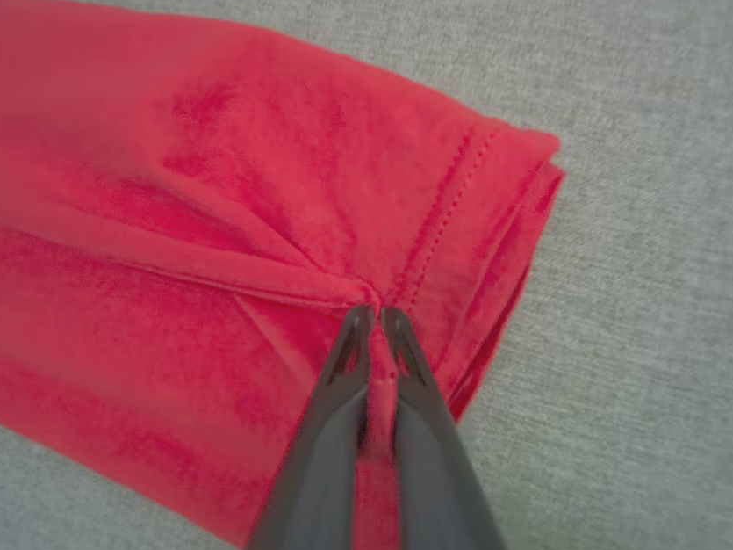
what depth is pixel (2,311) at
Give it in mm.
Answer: 131 mm
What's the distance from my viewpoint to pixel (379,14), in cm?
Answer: 13.1 cm
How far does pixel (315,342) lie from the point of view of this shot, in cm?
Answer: 11.2 cm
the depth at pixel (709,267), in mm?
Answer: 108 mm
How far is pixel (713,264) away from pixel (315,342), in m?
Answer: 0.102 m
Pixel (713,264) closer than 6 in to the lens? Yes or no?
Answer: yes
